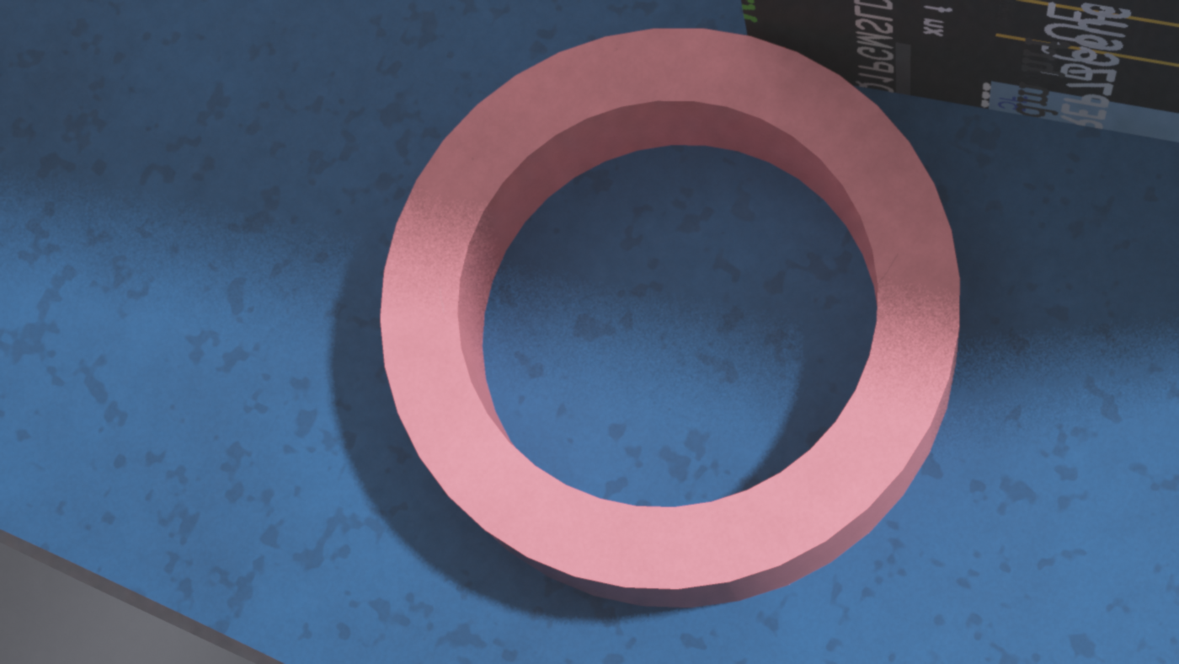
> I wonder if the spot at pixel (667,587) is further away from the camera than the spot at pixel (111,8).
No
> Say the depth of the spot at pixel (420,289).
It's about 397 millimetres away.
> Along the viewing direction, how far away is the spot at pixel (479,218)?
Roughly 399 millimetres from the viewpoint.
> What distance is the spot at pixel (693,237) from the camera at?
The spot at pixel (693,237) sits about 417 millimetres away.
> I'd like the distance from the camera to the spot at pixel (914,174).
Estimated at 389 millimetres.
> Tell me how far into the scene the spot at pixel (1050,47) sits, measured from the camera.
Estimated at 379 millimetres.
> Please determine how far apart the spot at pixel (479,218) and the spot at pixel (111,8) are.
I get 103 millimetres.
